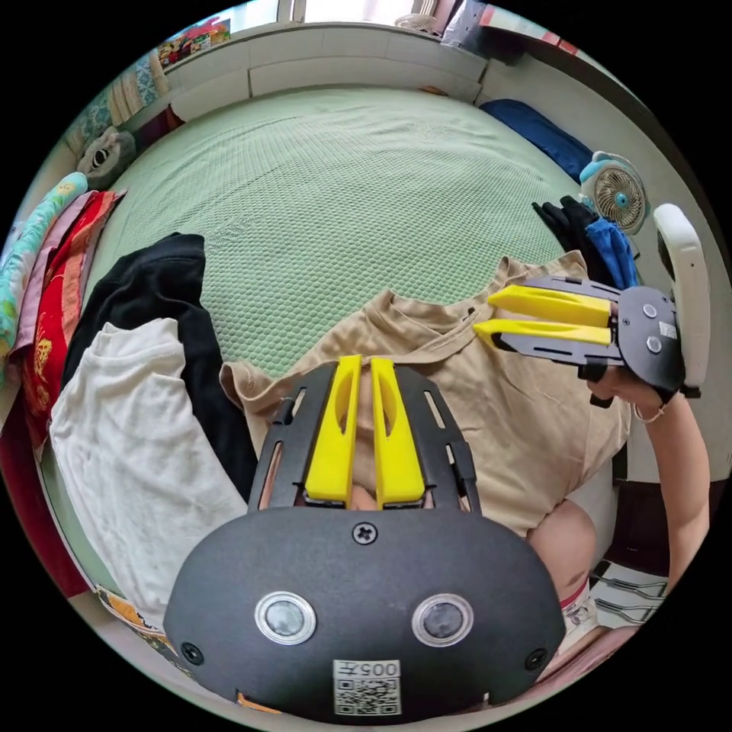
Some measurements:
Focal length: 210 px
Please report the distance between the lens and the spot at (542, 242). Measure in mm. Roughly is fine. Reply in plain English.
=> From the lens, the spot at (542, 242) is about 286 mm away.
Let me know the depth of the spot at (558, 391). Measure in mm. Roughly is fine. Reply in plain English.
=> The spot at (558, 391) is at a depth of 251 mm.
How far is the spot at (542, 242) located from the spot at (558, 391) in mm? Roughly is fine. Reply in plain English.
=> The spot at (558, 391) lies at a distance from the spot at (542, 242) of about 288 mm.
